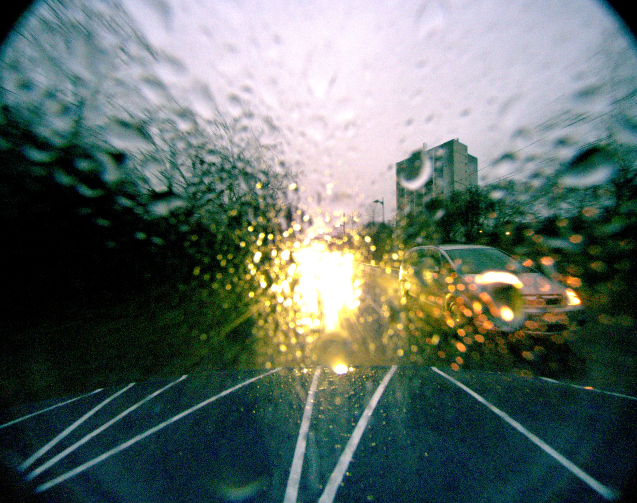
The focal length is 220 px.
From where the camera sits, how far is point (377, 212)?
80.0 ft

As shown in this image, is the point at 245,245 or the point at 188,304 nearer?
the point at 188,304

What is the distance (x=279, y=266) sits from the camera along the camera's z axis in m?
21.9

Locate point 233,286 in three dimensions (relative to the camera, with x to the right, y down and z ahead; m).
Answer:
(-3.88, 1.46, 10.08)

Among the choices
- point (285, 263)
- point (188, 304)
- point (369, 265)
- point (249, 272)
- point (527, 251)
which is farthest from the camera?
point (527, 251)

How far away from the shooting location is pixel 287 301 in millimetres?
7624

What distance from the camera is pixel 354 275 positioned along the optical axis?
48.6 ft

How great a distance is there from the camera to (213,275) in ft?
37.1

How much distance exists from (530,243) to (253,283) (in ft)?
124

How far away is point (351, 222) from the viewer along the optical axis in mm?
35114

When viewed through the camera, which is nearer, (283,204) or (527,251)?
(283,204)

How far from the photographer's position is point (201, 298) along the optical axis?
736 centimetres

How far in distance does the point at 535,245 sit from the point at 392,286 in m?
34.5

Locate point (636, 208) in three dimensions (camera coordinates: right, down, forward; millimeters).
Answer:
(33223, -4747, 23468)

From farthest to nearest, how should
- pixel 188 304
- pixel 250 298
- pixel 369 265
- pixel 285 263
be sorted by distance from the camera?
pixel 285 263 > pixel 369 265 > pixel 250 298 > pixel 188 304

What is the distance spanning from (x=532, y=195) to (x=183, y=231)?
111ft

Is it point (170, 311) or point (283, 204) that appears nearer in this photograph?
point (170, 311)

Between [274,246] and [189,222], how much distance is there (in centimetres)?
2095

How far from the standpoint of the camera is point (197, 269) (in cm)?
1114

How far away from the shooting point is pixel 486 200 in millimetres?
37369

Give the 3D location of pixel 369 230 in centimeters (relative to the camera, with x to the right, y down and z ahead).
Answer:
(1240, -576, 5597)

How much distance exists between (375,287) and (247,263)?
1118cm

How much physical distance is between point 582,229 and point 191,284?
4409 cm
